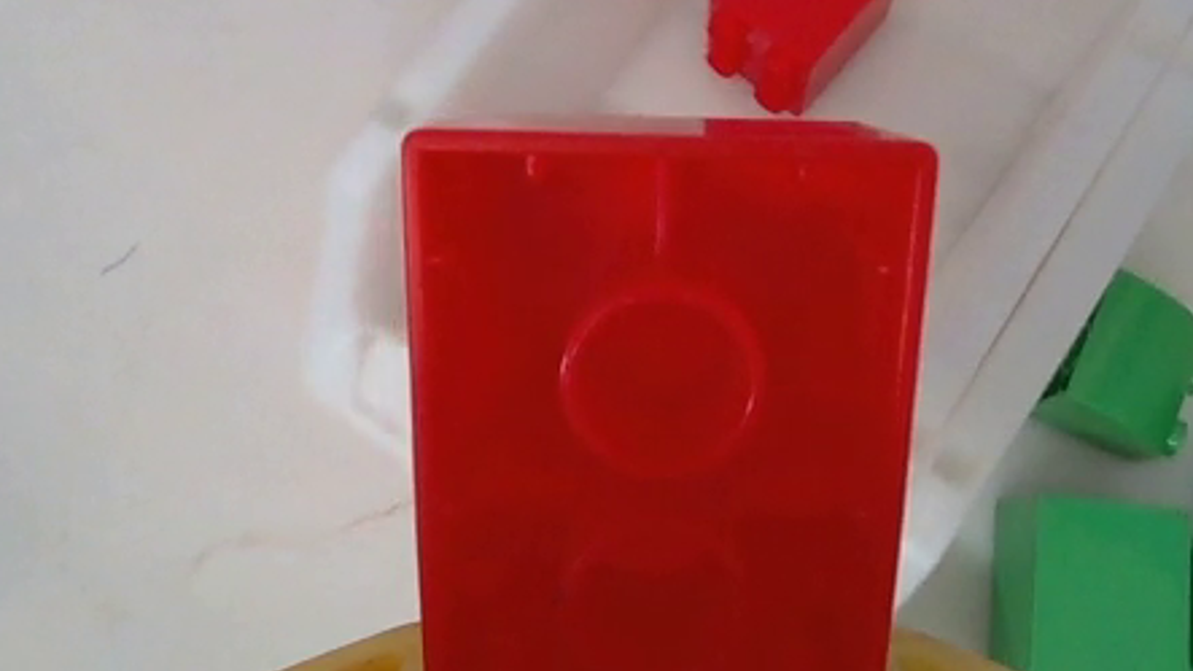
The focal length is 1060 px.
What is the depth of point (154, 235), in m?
0.284
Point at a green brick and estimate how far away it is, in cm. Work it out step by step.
Position in the image: (1089, 572)
Edge pixels: (995, 597), (1185, 610)
Span in pixels = √((1185 − 995)² + (610 − 597)²) = 190 px
Actual span ≈ 3.8 cm
Distance from the camera = focal length × actual span / span in pixels = 1060 × 3.8 / 190 = 21.2 cm
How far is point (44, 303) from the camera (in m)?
0.281
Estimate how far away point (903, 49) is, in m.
0.281
